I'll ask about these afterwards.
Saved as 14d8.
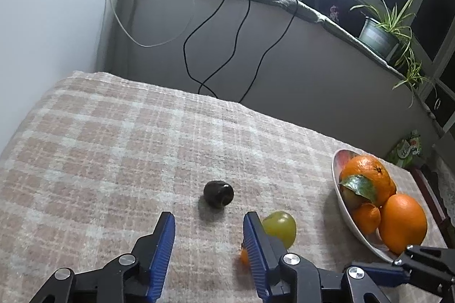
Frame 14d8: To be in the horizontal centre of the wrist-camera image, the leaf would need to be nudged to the left.
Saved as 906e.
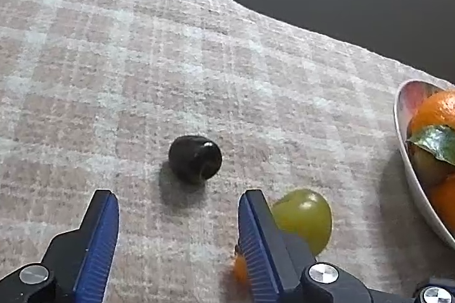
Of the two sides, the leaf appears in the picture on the right.
